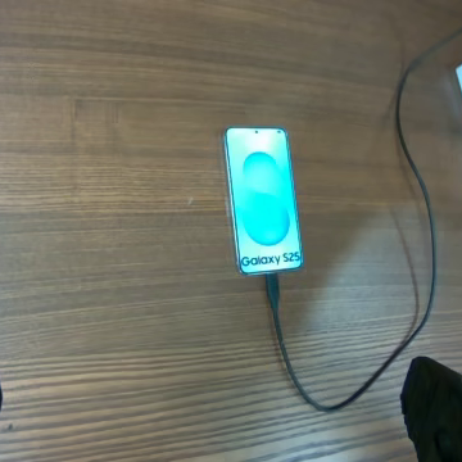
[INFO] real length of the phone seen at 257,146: 0.14 meters
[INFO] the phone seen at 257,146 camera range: 0.42 meters
